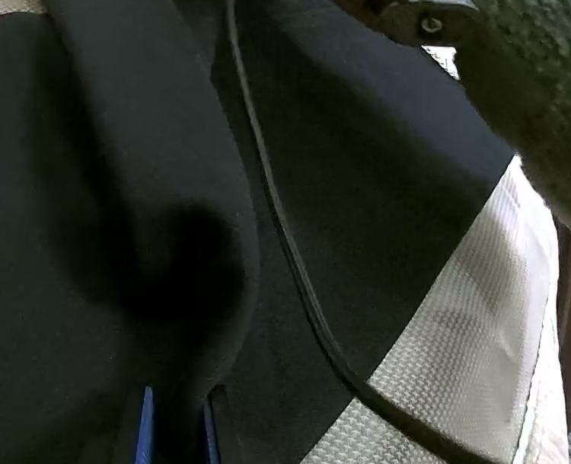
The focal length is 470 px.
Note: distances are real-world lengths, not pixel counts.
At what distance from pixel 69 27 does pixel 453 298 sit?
0.201 m

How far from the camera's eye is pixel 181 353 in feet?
0.400

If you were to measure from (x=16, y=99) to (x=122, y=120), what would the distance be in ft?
0.145

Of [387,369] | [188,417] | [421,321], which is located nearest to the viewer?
[188,417]

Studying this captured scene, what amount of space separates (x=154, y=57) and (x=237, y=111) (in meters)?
0.043

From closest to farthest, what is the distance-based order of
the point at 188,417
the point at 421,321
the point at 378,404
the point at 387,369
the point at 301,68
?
the point at 188,417, the point at 378,404, the point at 387,369, the point at 421,321, the point at 301,68

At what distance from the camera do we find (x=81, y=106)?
0.149m

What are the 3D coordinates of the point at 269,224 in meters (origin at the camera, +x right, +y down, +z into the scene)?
(-0.006, -0.003, 0.169)

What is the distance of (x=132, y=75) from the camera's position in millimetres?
160

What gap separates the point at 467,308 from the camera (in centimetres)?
20.9

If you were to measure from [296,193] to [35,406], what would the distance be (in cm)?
12.3

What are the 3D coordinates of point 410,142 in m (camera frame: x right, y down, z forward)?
(0.070, -0.049, 0.249)

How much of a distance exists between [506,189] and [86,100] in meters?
0.260

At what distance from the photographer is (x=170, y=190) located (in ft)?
0.440

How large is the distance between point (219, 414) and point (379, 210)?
130 millimetres

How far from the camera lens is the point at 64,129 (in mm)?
146

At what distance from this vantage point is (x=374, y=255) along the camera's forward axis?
0.187m

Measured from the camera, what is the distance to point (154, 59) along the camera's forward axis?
0.169 metres

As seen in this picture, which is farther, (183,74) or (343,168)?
(343,168)

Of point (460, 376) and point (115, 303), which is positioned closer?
point (115, 303)

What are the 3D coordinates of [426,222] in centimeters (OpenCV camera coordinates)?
(6.8, -0.5, 21.7)

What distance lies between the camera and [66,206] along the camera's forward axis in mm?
132
